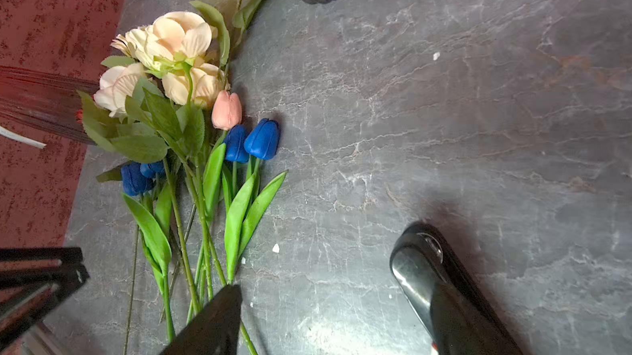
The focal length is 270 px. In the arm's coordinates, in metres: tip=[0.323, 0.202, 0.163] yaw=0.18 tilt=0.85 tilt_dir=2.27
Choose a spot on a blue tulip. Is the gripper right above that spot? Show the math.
Blue tulip: pixel (261, 144)
Where the gripper would land: (402, 266)
Error right in the picture ≈ -0.156 m
Error up in the picture ≈ 0.099 m
Picture right, in the arm's axes = (cos(yaw), sin(yaw)) = (cos(0.18), sin(0.18)) = (0.984, 0.179)
Picture up, in the arm's axes = (-sin(yaw), cos(yaw)) = (-0.179, 0.984)
Move = error right × picture right + error up × picture up = -0.156 × (0.984, 0.179) + 0.099 × (-0.179, 0.984) = (-0.171, 0.069) m
New position = tip + move = (0.323, 0.202) + (-0.171, 0.069) = (0.152, 0.271) m
Length of the move = √((-0.171)² + 0.069²) = 0.184 m
Lined up (within 0.02 m)? 0.184 ≥ 0.02, so no
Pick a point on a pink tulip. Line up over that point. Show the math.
Pink tulip: pixel (226, 113)
Where the gripper would land: (402, 266)
Error right in the picture ≈ -0.212 m
Error up in the picture ≈ 0.141 m
Picture right, in the arm's axes = (cos(yaw), sin(yaw)) = (cos(0.18), sin(0.18)) = (0.984, 0.179)
Picture up, in the arm's axes = (-sin(yaw), cos(yaw)) = (-0.179, 0.984)
Move = error right × picture right + error up × picture up = -0.212 × (0.984, 0.179) + 0.141 × (-0.179, 0.984) = (-0.234, 0.101) m
New position = tip + move = (0.323, 0.202) + (-0.234, 0.101) = (0.089, 0.303) m
Length of the move = √((-0.234)² + 0.101²) = 0.255 m
Lined up before the move (within 0.02 m)? 0.255 ≥ 0.02, so no
